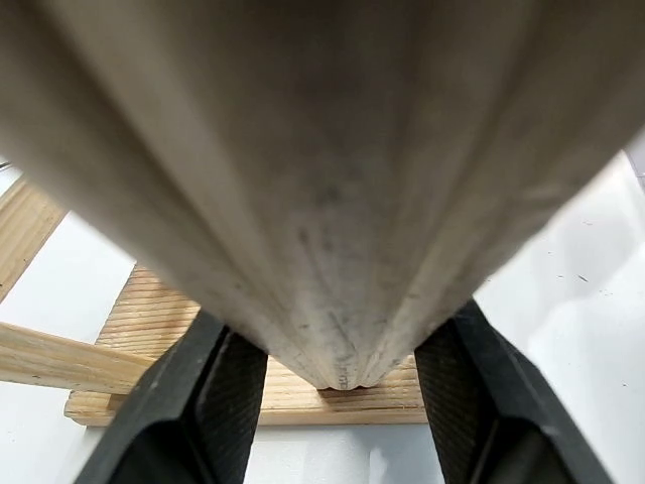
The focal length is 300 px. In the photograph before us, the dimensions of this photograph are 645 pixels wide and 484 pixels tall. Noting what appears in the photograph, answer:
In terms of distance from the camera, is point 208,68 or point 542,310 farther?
point 542,310

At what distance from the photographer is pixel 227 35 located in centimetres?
2.7

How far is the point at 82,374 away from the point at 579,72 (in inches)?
7.03

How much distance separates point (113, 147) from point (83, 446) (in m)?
0.23

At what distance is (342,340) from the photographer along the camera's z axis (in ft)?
0.23

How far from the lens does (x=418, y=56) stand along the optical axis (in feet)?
0.09

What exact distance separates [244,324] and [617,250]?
285mm

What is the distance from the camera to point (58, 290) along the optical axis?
252mm

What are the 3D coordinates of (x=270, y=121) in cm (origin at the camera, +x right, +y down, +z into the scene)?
(-0.6, -1.5, 3.2)

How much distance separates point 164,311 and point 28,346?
2.98 inches

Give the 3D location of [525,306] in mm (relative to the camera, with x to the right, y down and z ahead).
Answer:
(132, 30, 207)

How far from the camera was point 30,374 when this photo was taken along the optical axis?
11.3 centimetres

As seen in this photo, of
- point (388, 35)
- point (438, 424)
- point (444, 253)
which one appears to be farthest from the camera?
point (438, 424)

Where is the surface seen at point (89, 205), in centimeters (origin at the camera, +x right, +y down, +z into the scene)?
(-3.1, -0.7, 3.9)

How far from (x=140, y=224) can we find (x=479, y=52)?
0.145ft

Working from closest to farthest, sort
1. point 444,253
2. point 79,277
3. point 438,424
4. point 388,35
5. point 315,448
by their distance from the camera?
point 388,35 → point 444,253 → point 438,424 → point 315,448 → point 79,277

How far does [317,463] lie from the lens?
0.521ft

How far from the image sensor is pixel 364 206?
0.131 ft

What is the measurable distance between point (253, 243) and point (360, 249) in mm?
16

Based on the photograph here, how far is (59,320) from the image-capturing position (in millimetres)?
235

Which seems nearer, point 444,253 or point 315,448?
point 444,253

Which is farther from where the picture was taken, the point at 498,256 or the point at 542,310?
the point at 542,310

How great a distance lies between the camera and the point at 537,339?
0.19 m
